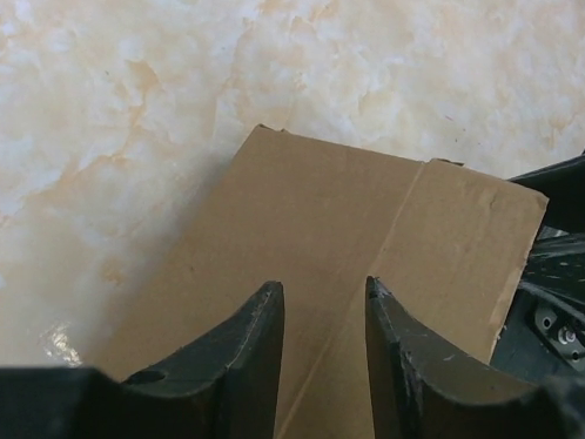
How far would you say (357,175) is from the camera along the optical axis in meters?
0.202

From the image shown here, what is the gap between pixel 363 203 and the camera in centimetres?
19.3

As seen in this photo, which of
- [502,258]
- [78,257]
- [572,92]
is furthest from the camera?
[572,92]

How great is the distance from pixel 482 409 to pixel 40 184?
250 millimetres

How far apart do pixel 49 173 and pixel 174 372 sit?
0.668 feet

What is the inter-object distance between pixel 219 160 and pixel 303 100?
73mm

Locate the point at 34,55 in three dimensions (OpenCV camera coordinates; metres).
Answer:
(-0.135, -0.086, 0.250)

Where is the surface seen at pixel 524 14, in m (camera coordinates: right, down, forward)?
(0.214, -0.189, 0.413)

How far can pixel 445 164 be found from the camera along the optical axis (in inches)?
7.47

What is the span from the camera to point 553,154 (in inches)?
15.67

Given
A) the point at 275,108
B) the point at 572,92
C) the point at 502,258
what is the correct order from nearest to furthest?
1. the point at 502,258
2. the point at 275,108
3. the point at 572,92

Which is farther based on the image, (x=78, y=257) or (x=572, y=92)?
(x=572, y=92)

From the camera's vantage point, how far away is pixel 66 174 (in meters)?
0.246

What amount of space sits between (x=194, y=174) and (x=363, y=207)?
0.120m

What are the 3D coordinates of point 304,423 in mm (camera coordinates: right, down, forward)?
(4, 70, 156)

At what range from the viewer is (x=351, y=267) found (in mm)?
179

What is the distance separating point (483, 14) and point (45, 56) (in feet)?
1.113

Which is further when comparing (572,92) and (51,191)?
(572,92)

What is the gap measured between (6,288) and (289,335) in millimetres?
147

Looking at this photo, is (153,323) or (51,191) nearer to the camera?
(153,323)

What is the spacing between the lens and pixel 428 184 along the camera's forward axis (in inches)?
7.35

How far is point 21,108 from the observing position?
9.60 inches

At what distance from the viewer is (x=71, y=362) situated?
232mm
